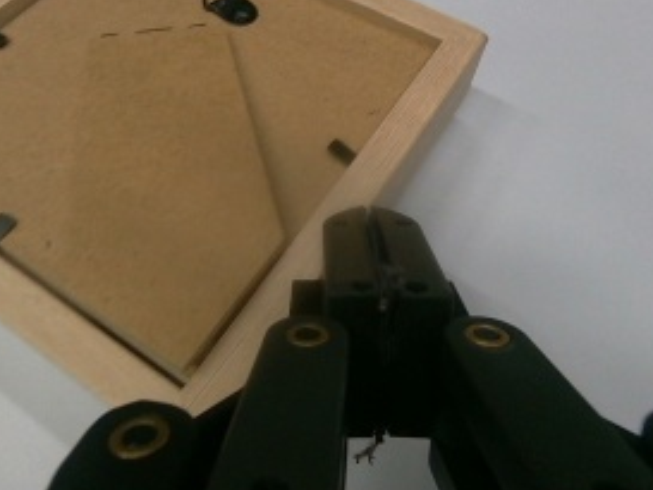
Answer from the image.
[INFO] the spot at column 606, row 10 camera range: 193 mm
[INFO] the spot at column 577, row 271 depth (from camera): 147 mm
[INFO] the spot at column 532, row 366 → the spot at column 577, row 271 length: 93 mm
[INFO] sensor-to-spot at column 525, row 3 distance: 194 mm
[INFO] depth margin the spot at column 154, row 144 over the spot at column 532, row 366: 52 mm
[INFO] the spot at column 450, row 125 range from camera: 168 mm
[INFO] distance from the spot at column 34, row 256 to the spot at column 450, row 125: 126 mm
